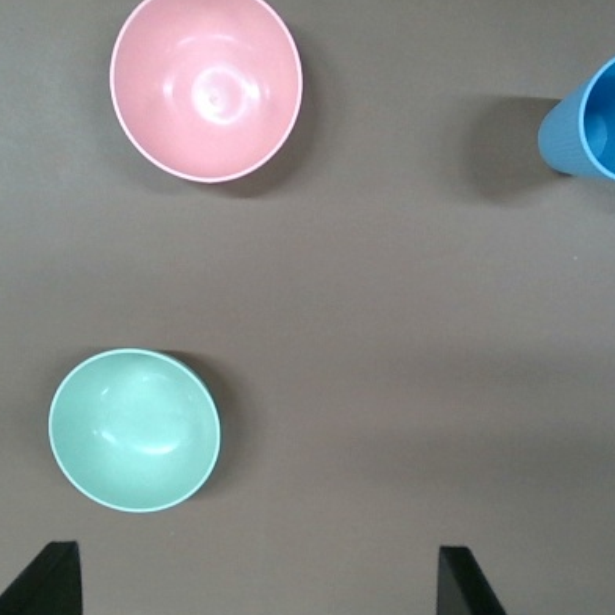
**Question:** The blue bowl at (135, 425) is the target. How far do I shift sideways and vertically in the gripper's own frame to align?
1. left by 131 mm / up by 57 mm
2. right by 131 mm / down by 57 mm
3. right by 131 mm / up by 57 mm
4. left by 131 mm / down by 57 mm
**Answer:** 4

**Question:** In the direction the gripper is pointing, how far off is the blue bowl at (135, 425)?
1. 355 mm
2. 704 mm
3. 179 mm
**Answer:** 1

